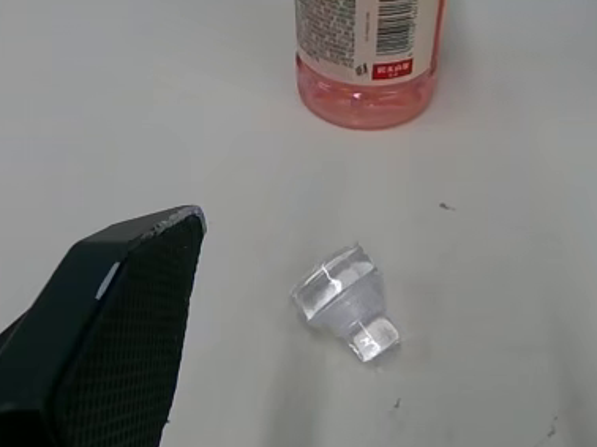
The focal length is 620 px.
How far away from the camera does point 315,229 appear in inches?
8.69

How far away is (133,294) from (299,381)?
0.116m

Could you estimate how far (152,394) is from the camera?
0.082 m

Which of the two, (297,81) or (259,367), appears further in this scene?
(297,81)

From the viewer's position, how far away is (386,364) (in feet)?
0.609

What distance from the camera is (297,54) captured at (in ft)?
0.817

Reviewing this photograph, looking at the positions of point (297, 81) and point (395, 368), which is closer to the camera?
point (395, 368)

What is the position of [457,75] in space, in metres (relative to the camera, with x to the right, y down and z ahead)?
(0.073, -0.068, 0.276)

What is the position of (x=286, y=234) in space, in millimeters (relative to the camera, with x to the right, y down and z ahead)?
(-4, 4, 220)

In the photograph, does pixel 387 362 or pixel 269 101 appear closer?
pixel 387 362

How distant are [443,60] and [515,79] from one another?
3.5 centimetres

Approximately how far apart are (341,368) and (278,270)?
41 mm

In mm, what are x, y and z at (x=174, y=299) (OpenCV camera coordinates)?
(-17, 10, 90)

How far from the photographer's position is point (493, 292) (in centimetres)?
19.9

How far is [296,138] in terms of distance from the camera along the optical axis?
0.833ft

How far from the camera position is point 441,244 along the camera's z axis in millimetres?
213

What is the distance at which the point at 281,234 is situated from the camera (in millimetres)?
220

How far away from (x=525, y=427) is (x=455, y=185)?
0.308ft

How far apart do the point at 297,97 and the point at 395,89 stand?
0.153 feet

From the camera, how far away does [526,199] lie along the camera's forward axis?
225 mm

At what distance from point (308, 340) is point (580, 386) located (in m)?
0.081
